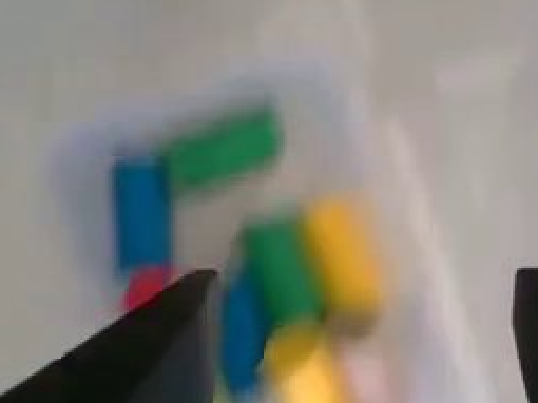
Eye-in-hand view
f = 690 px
Should a rope on the blue block located at <140, 197> be pulled leftwards to centre it in the frame?
Answer: no
Facing the camera, which way do I nudge the yellow block located at <332, 222> so it gets nearer the blue cylinder located at <243, 321>, my right or left?
Answer: right
In the camera image, the blue cylinder located at <243, 321> is present on which side of the yellow block located at <332, 222>: left or right?
Answer: left
In a coordinate system for this image where y increases upward, would the green block located at <235, 146> get a higher y value than the blue cylinder located at <243, 321>?
Answer: yes
If the blue block located at <140, 197> slid into the green block located at <235, 146>, which way would the green block located at <235, 146> get knocked from the camera's view, right or left?
Answer: right
